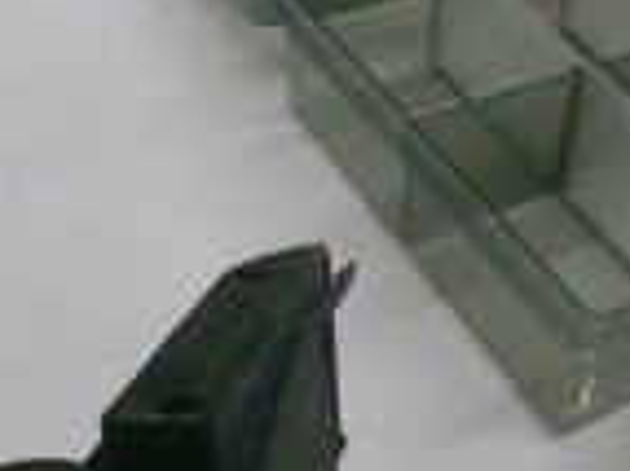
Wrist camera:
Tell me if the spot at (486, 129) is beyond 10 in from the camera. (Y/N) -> N
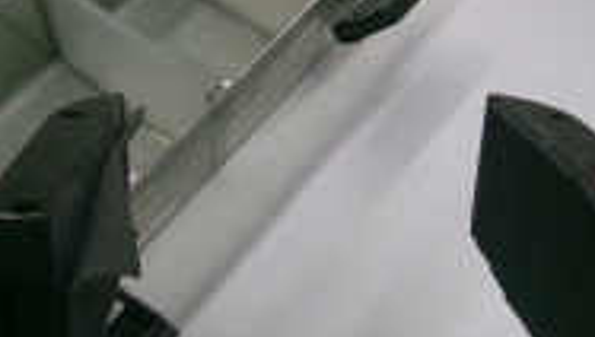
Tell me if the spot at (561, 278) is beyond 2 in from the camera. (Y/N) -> Y
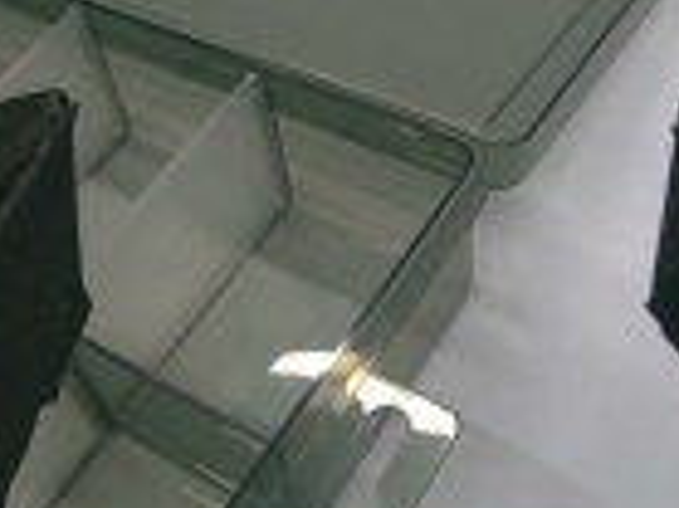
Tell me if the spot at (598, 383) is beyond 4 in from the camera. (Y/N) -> Y
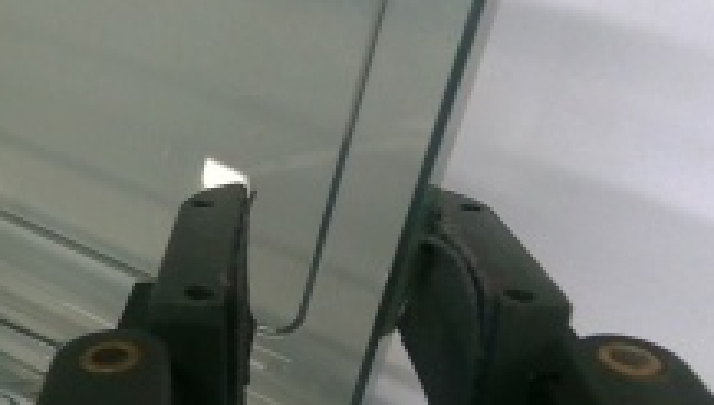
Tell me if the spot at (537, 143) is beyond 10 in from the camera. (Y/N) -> N
